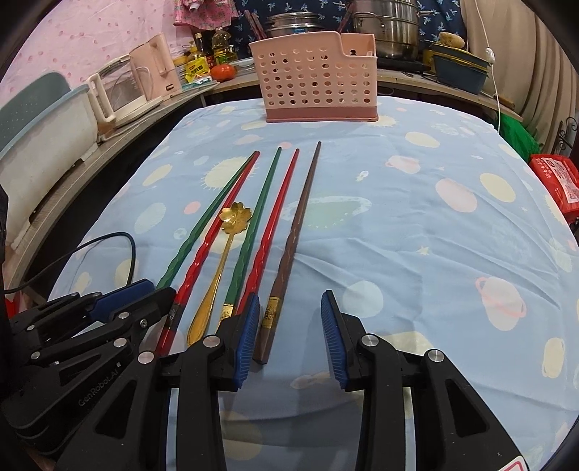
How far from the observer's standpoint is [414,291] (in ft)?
0.392

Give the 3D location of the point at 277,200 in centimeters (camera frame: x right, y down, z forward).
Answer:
(-1.1, -3.7, 19.0)

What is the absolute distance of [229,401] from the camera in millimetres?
96

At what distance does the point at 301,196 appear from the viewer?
0.626 ft

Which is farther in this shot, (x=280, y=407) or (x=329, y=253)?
(x=329, y=253)

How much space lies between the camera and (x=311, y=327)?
4.67 inches

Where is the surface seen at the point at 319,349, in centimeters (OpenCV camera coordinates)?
(1.5, 5.6, 11.0)

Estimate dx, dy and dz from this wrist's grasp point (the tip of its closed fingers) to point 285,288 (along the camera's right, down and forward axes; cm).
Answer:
(-0.4, -0.9, 0.7)

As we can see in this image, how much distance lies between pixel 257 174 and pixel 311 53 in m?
0.198

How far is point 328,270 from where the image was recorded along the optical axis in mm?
140

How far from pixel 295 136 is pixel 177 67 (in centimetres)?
85.1

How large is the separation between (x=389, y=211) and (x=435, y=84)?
62.3 centimetres

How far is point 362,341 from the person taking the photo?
7.5cm

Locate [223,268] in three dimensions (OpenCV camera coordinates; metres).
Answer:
(-0.048, 0.018, 0.155)

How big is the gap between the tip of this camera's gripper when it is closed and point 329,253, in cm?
4.4

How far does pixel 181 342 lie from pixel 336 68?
354 millimetres

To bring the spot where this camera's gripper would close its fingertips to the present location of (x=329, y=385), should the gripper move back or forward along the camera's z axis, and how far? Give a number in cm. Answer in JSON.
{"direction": "back", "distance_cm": 3.3}

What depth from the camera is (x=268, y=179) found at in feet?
0.702

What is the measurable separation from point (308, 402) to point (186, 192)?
0.231m

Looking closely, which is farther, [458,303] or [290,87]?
[290,87]

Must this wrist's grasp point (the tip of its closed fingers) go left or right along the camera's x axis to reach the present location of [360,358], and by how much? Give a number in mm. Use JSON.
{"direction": "right", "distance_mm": 24}

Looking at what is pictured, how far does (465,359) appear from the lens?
85 mm

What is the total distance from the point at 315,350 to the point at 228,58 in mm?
1145

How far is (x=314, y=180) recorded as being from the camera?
204 mm

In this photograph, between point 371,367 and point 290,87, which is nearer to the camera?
point 371,367

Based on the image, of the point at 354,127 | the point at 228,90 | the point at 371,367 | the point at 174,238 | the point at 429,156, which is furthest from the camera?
the point at 228,90

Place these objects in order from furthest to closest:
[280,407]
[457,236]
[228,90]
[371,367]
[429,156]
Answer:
[228,90]
[429,156]
[457,236]
[280,407]
[371,367]
